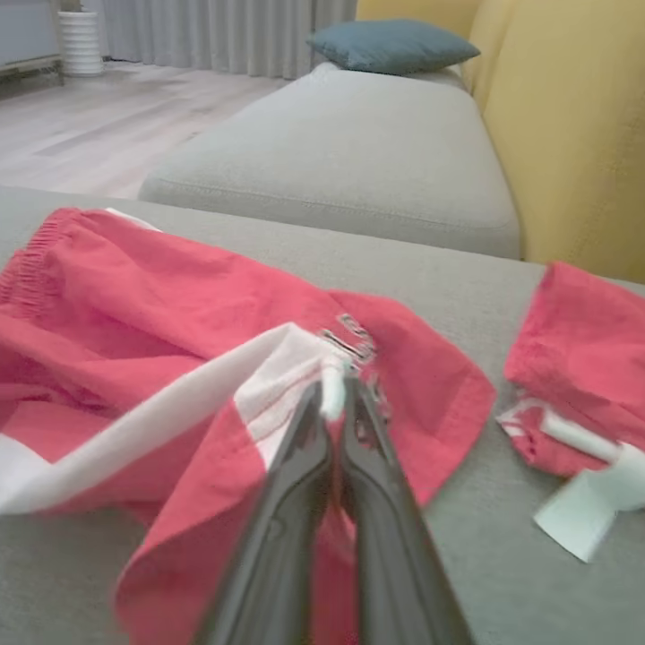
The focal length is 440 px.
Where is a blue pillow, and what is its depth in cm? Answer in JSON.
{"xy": [367, 46], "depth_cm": 142.1}
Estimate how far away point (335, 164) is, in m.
0.64
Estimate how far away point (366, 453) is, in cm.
8.3
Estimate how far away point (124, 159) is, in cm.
167.5
